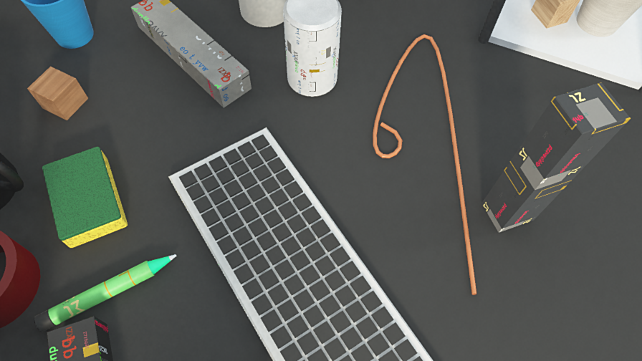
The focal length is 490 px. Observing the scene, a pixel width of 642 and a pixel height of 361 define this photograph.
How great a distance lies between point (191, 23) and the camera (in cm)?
65.5

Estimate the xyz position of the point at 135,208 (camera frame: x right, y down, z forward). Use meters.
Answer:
(-0.212, 0.032, 0.563)

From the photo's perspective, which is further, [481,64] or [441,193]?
[481,64]

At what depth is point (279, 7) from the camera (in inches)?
26.89

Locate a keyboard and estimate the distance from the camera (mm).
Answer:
[290,259], 521 mm

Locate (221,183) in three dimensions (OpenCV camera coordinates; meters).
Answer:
(-0.115, 0.003, 0.565)

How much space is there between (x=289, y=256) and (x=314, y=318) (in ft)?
0.231

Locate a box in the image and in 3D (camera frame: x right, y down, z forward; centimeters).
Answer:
(554, 154), at (20.0, -2.2, 42.3)

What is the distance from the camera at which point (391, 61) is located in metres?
0.677

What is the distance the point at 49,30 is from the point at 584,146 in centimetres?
64.5

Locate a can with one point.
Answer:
(312,44)

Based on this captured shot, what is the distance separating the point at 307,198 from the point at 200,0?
37.4 cm

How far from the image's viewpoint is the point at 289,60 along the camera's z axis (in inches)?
23.80

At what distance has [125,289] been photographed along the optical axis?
0.509 m

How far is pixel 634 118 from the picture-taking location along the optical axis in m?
0.637

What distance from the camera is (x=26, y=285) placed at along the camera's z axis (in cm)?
49.6

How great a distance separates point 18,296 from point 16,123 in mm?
241

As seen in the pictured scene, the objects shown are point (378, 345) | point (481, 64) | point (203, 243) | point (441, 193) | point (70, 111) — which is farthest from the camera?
point (481, 64)

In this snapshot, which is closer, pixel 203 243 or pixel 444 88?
pixel 203 243

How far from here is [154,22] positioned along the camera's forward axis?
654 mm
